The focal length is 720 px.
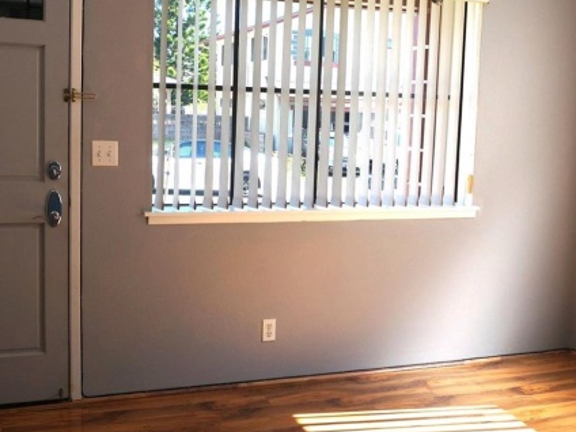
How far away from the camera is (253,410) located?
138 inches

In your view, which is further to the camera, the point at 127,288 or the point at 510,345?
the point at 510,345

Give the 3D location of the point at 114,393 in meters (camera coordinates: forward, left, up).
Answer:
(3.62, 0.85, -0.87)

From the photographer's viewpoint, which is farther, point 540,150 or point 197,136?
point 540,150

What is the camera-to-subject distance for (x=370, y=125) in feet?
12.6

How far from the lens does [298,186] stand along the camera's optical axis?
377 centimetres

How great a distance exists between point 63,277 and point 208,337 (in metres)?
0.79

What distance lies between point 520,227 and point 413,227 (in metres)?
0.74

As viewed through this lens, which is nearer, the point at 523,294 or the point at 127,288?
the point at 127,288

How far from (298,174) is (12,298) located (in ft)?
4.94

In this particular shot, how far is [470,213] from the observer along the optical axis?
4130mm

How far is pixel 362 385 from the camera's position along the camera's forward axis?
3.88 m

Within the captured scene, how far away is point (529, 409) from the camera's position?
143 inches

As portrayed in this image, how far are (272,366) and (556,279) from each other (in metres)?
1.88

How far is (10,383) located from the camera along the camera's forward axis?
3449 millimetres

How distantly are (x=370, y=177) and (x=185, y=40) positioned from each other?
1.23 metres

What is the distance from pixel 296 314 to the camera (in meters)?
3.86

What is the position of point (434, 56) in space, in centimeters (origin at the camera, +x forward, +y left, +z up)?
(392, -81, 88)

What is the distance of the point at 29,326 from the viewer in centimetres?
344

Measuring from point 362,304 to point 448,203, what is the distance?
2.56ft

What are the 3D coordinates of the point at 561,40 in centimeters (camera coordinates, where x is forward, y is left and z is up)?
(421, -164, 105)
